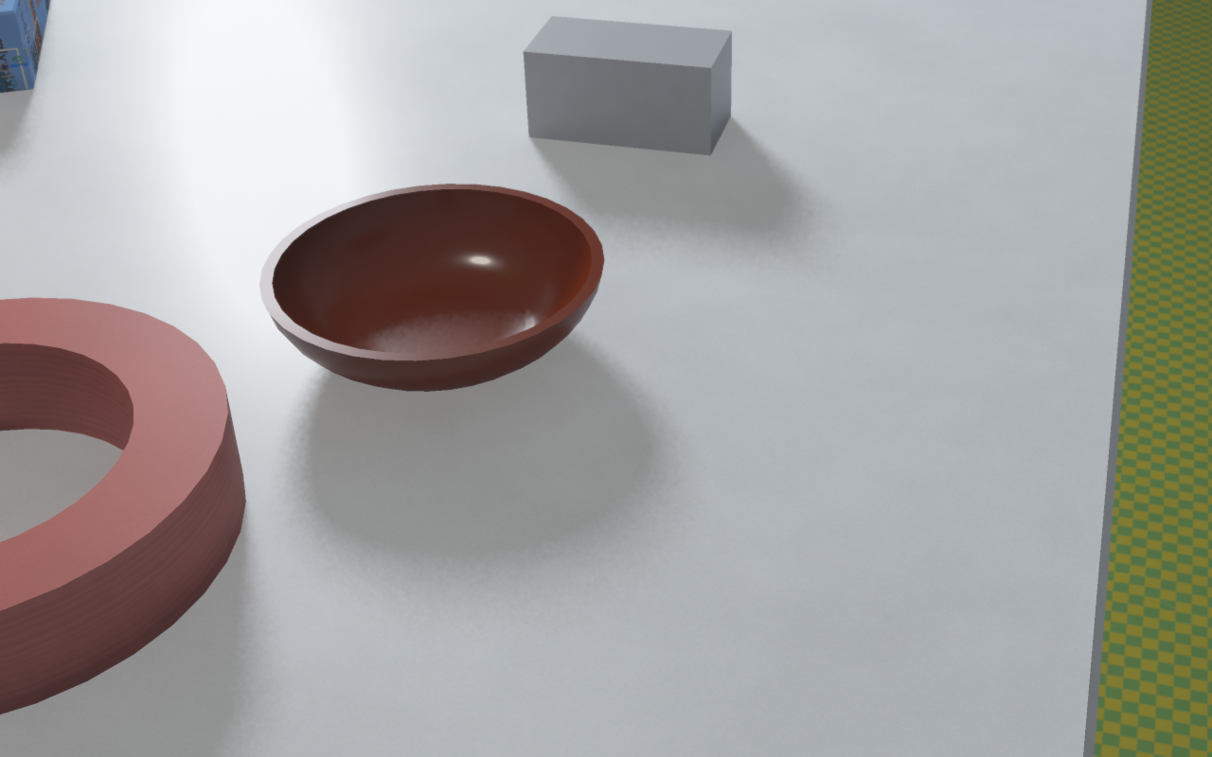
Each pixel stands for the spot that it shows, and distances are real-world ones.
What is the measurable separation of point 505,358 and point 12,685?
4.88 inches

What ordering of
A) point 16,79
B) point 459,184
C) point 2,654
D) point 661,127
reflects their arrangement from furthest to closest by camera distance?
point 16,79 > point 661,127 > point 459,184 > point 2,654

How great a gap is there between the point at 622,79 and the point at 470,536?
7.22 inches

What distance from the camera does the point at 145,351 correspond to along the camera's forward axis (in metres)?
0.362

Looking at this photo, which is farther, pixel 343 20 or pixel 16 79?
pixel 343 20

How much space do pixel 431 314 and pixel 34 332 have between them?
0.309ft

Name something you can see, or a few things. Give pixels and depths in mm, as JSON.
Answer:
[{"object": "block", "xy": [629, 84], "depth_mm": 478}]

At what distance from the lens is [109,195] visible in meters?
0.475

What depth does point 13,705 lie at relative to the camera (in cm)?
30.6

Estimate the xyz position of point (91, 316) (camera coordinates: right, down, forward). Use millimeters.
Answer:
(-118, -14, 375)

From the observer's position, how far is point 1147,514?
1.727 m

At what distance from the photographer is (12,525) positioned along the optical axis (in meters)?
0.352

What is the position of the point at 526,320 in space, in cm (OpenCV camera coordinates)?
(-2.0, -1.4, 40.5)

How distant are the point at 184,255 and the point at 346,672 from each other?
0.173 m

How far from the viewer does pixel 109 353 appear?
362mm

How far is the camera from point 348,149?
49.5 cm

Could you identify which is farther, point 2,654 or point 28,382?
point 28,382

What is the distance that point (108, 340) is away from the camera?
0.367m
